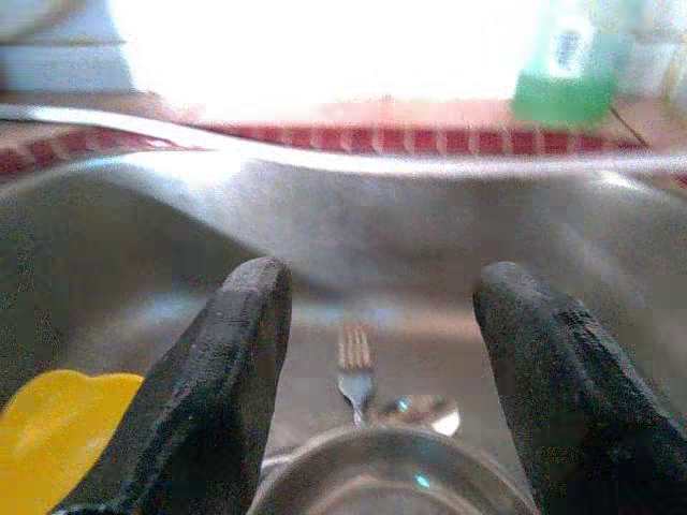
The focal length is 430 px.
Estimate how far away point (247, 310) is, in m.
0.073
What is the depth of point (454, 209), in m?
0.265
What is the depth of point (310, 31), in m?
0.306
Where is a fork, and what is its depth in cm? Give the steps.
Pixel: (356, 386)
Endpoints: (338, 375), (370, 375)
Apparent size = 370 - 338 = 32 px
Physical size: about 2.3 cm
Depth = focal length * physical size / apparent size = 430 * 2.3 / 32 = 30.9 cm
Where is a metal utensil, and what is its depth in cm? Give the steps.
Pixel: (430, 412)
Endpoints: (386, 406), (460, 418)
Apparent size = sqrt((460 - 386)^2 + (418 - 406)^2) = 75 px
Physical size: about 4.9 cm
Depth = focal length * physical size / apparent size = 430 * 4.9 / 75 = 28.1 cm
